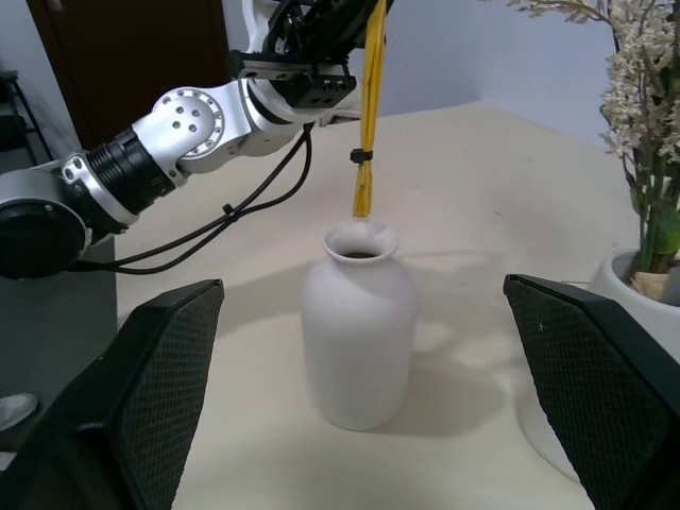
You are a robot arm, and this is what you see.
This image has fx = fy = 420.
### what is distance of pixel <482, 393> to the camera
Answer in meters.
0.309 m

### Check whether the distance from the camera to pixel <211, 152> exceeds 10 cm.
yes

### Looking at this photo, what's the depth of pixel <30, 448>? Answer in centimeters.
5.1 cm

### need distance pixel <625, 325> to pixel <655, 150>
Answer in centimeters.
18.2 cm

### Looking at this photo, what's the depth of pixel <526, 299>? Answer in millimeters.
92 mm

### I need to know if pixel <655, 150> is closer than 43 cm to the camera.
yes

